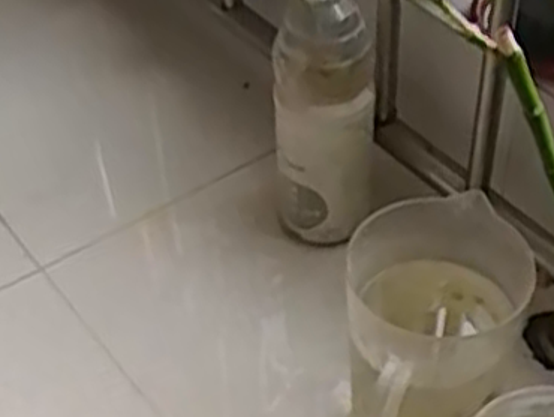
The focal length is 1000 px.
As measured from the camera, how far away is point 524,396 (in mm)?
711

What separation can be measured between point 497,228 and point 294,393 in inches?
10.26

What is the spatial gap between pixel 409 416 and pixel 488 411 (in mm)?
57

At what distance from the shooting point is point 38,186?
131.7 centimetres

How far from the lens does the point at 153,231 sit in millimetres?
1049

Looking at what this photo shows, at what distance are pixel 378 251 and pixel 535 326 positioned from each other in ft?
0.81

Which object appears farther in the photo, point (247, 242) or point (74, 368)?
point (247, 242)

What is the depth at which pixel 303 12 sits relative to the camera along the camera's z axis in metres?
0.91

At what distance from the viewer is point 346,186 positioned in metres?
0.95

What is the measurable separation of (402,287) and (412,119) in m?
0.27

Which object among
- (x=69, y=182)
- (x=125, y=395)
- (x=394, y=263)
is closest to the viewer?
(x=394, y=263)

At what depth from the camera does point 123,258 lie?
40.50 inches

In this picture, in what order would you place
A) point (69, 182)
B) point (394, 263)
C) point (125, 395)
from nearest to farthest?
point (394, 263) → point (125, 395) → point (69, 182)

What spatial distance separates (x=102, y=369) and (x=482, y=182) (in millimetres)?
391

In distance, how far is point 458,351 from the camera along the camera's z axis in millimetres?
669

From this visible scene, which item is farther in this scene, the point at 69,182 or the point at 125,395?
the point at 69,182

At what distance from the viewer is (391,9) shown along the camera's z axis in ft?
3.00

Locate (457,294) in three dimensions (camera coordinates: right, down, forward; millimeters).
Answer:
(142, 68, 781)

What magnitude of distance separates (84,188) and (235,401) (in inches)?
21.46

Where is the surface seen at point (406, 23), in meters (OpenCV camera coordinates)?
(0.120, -0.171, 0.928)

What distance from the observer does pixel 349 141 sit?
91.3cm

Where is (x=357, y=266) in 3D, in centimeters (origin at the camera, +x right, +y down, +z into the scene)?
(6.0, 4.3, 74.4)
